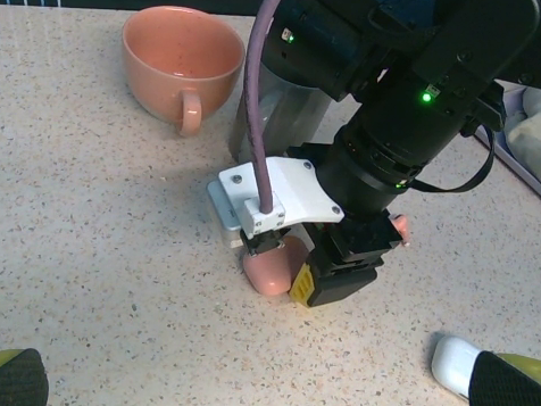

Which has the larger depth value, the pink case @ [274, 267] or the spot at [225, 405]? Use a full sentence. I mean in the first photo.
Between the pink case @ [274, 267] and the spot at [225, 405], the more distant from the lens is the pink case @ [274, 267].
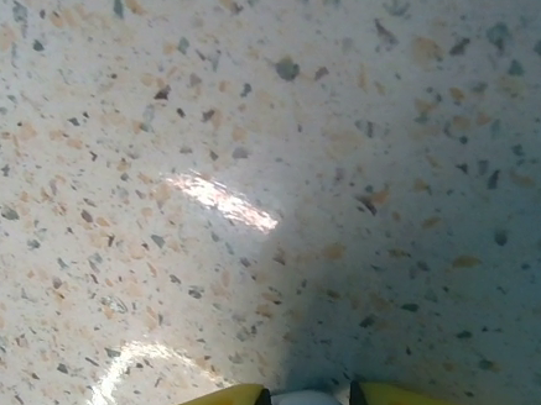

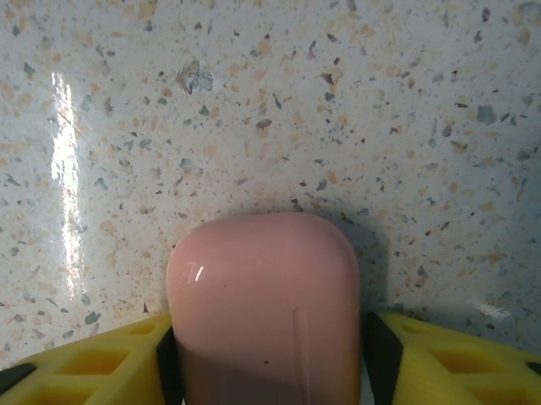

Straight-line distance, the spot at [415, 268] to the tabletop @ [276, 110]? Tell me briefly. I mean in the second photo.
Straight-line distance, the spot at [415, 268] to the tabletop @ [276, 110]: 0.034 meters.
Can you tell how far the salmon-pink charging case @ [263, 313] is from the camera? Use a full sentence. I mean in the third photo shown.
The salmon-pink charging case @ [263, 313] sits 0.070 meters from the camera.
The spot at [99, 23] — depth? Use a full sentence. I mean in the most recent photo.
The spot at [99, 23] lies at roughly 0.077 meters from the camera.
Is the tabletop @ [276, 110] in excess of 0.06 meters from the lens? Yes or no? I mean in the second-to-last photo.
Yes
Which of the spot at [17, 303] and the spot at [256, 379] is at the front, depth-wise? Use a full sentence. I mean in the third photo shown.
Of the spot at [17, 303] and the spot at [256, 379], the lower depth value goes to the spot at [256, 379].
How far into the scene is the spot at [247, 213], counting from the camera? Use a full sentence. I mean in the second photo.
The distance between the camera and the spot at [247, 213] comes out to 0.086 meters.
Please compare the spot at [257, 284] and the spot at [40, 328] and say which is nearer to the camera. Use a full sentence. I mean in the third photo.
Comparing the spot at [257, 284] and the spot at [40, 328], the smaller distance from the camera belongs to the spot at [257, 284].
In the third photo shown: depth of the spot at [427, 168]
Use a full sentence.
The spot at [427, 168] appears at a camera distance of 0.083 meters.
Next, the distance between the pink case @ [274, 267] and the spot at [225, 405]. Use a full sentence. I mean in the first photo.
The real-world distance between the pink case @ [274, 267] and the spot at [225, 405] is approximately 0.109 meters.
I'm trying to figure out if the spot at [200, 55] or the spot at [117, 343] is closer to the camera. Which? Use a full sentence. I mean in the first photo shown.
Between the spot at [200, 55] and the spot at [117, 343], the lens is nearest to the spot at [117, 343].
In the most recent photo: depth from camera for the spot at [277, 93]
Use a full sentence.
The distance between the camera and the spot at [277, 93] comes out to 0.080 meters.
